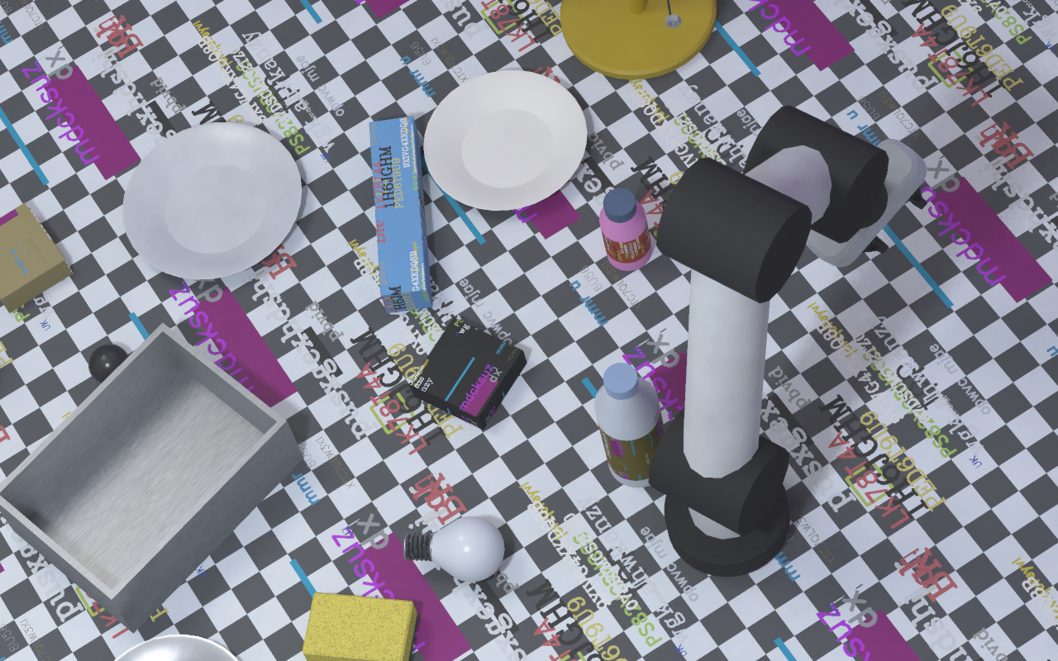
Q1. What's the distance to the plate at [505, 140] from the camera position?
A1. 294 centimetres

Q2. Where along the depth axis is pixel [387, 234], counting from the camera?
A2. 287 centimetres

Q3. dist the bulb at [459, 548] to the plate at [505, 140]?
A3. 46 centimetres

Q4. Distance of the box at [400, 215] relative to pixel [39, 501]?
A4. 44 centimetres

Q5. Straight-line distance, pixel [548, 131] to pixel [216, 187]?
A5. 33 centimetres

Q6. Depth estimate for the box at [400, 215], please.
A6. 287 centimetres

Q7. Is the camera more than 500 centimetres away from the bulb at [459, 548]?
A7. No

